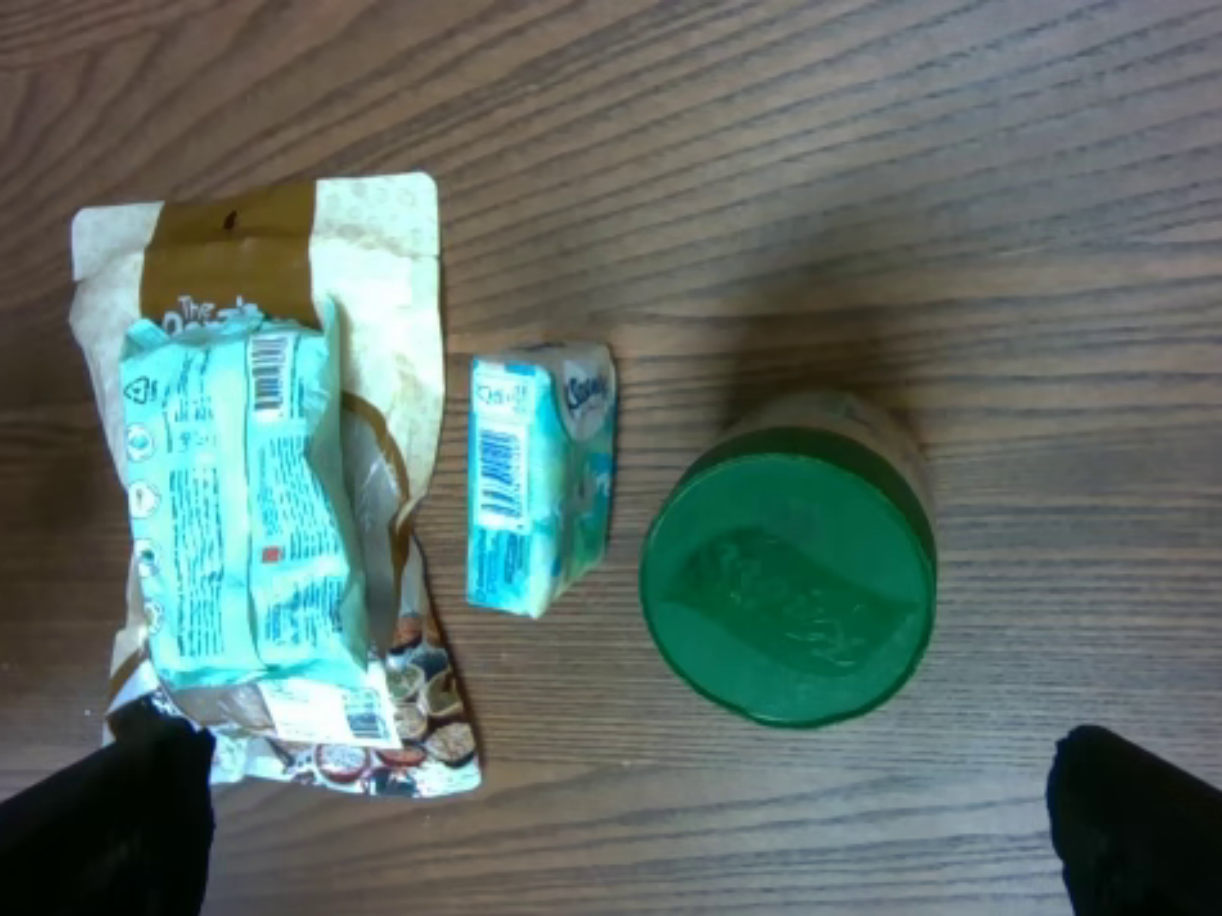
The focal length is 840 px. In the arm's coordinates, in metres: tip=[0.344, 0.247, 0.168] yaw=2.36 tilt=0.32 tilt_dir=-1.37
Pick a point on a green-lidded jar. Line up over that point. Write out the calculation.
Green-lidded jar: at (793, 554)
Where the gripper would land: (763, 519)
Error right in the picture ≈ 0.007 m
Error up in the picture ≈ -0.007 m
Picture right, in the arm's axes = (cos(yaw), sin(yaw)) = (cos(2.36), sin(2.36)) = (-0.710, 0.704)
Picture up, in the arm's axes = (-sin(yaw), cos(yaw)) = (-0.704, -0.710)
Move = error right × picture right + error up × picture up = 0.007 × (-0.710, 0.704) + (-0.007) × (-0.704, -0.710) = (0.000, 0.010) m
Target = tip + move = (0.344, 0.247) + (0.000, 0.010) = (0.344, 0.257) m
Distance to move = √(0.000² + 0.010²) = 0.010 m
Lined up before moving (within 0.02 m)? 0.010 < 0.02, so yes
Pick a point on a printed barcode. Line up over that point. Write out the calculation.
Printed barcode: at (266, 356)
Where the gripper would land: (763, 519)
Error right in the picture ≈ -0.169 m
Error up in the picture ≈ 0.021 m
Picture right, in the arm's axes = (cos(yaw), sin(yaw)) = (cos(2.36), sin(2.36)) = (-0.710, 0.704)
Picture up, in the arm's axes = (-sin(yaw), cos(yaw)) = (-0.704, -0.710)
Move = error right × picture right + error up × picture up = -0.169 × (-0.710, 0.704) + 0.021 × (-0.704, -0.710) = (0.105, -0.134) m
Target = tip + move = (0.344, 0.247) + (0.105, -0.134) = (0.449, 0.113) m
Distance to move = √(0.105² + (-0.134)²) = 0.170 m
Lined up before moving (within 0.02 m)? 0.170 ≥ 0.02, so no
